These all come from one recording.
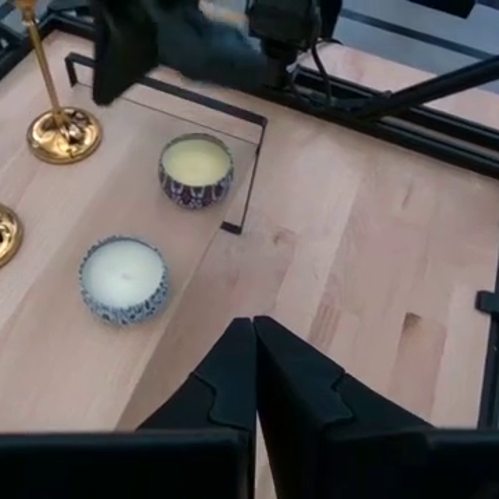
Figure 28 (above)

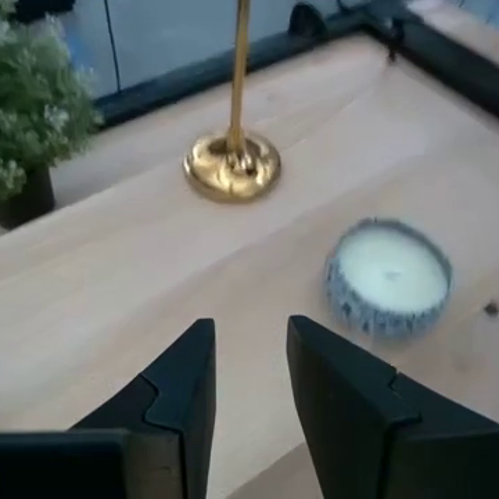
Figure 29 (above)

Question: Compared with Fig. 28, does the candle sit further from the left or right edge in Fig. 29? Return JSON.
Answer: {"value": "left"}

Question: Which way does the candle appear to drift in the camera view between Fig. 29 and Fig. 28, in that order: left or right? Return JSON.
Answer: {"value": "left"}

